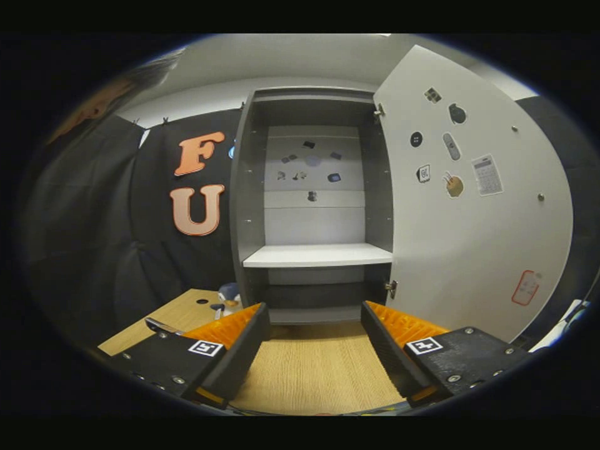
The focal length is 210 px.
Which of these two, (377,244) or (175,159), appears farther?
(175,159)

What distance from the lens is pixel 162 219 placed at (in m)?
0.810

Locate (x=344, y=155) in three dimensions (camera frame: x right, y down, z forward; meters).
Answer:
(0.170, -0.313, 0.726)

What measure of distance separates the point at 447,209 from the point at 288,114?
2.059ft

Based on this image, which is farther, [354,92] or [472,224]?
[354,92]

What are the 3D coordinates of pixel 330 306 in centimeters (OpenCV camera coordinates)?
(9.6, 30.1, 59.1)

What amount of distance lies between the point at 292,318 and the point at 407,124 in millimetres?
647

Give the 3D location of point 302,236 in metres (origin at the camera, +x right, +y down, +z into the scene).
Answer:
(0.010, 0.048, 0.726)

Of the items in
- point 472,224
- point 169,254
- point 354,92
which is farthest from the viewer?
point 169,254

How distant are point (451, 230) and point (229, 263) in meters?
0.873

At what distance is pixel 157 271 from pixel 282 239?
0.706 metres

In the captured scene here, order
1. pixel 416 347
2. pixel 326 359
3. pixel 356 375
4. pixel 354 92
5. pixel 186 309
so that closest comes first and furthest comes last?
pixel 416 347 → pixel 356 375 → pixel 326 359 → pixel 354 92 → pixel 186 309

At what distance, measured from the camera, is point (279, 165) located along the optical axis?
71.5 centimetres

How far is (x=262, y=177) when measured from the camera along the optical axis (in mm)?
667

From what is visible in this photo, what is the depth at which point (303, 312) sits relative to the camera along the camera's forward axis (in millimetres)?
562

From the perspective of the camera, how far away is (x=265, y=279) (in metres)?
0.716

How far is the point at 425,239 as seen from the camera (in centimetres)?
31.1

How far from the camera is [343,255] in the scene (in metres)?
0.510

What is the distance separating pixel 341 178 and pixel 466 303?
63.5 centimetres

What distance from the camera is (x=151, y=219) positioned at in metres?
0.800

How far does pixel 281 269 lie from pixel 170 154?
2.838 ft

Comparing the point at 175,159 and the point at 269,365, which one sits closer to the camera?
the point at 269,365

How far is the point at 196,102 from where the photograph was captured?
3.525 ft
